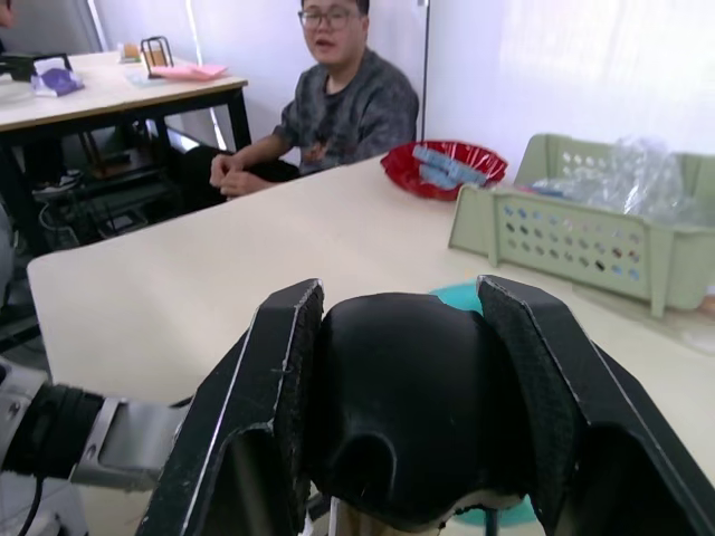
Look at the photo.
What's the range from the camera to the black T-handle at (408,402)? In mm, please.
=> 67 millimeters
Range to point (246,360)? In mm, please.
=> 65 millimeters
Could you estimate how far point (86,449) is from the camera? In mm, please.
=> 288 millimeters
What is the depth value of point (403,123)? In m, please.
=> 1.097 meters
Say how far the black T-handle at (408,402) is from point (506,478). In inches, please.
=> 0.7 inches
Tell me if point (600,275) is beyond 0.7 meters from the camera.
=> no
